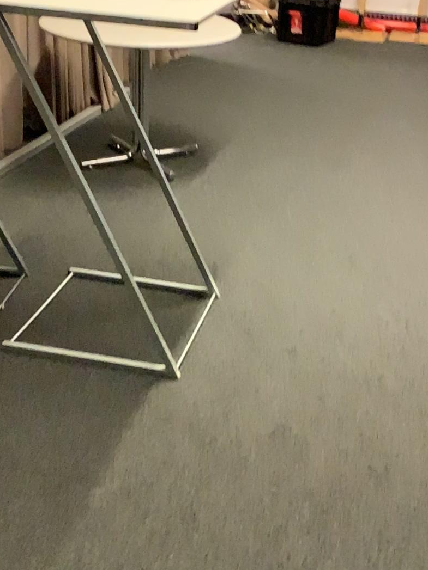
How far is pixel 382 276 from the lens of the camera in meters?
3.45

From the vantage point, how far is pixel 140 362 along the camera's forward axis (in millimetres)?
2788

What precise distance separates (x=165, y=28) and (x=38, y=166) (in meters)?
0.98

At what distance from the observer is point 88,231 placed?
3702 mm

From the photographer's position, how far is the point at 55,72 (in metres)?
4.65

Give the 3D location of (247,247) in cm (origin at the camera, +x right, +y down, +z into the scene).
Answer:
(14, -15, 362)

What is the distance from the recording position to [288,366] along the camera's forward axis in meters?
2.82

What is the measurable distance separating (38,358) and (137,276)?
597 mm

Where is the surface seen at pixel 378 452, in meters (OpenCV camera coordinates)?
(0.46, 0.46, 2.45)

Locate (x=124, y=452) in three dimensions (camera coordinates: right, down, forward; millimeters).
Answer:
(-242, 452, 2396)

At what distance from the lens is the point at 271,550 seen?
2.09 meters

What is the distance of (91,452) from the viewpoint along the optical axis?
7.84ft

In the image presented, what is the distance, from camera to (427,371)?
2.85 metres

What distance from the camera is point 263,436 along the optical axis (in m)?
2.49
